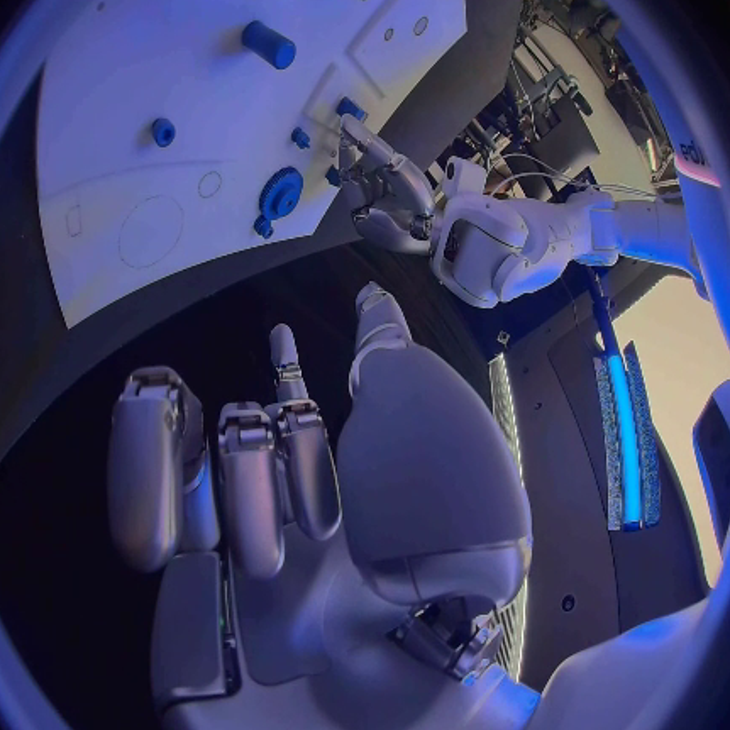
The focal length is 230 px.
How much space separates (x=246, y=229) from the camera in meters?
0.24

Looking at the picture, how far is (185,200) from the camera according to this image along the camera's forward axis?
0.460 feet

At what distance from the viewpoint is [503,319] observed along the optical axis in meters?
2.32

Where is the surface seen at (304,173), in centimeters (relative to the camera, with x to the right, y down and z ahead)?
(-7.4, -20.0, 25.1)

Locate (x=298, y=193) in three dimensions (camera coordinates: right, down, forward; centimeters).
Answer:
(-7.9, -17.4, 25.0)

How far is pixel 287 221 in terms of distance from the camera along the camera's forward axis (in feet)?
1.01

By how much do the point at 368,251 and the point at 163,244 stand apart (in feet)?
4.74

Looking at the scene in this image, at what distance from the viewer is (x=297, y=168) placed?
0.768 feet

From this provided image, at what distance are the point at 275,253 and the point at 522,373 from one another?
7.895 ft

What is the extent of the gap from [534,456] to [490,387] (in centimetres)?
109.2

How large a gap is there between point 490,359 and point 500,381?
0.33 metres

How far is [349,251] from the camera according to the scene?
51.43 inches

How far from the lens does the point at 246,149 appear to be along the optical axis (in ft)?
0.51

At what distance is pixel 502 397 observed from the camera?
206.3cm

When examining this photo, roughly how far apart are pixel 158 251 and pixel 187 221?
0.117 feet

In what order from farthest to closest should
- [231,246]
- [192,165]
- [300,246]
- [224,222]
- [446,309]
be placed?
[446,309]
[300,246]
[231,246]
[224,222]
[192,165]

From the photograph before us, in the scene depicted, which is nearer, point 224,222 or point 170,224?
point 170,224

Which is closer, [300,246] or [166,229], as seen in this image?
[166,229]

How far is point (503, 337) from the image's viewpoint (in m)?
2.37

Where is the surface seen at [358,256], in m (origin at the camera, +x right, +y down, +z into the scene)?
(-0.037, -0.544, 1.374)

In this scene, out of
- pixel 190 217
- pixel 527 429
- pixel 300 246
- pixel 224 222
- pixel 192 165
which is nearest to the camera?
pixel 192 165

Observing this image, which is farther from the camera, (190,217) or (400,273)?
(400,273)

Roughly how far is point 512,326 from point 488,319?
0.30 metres
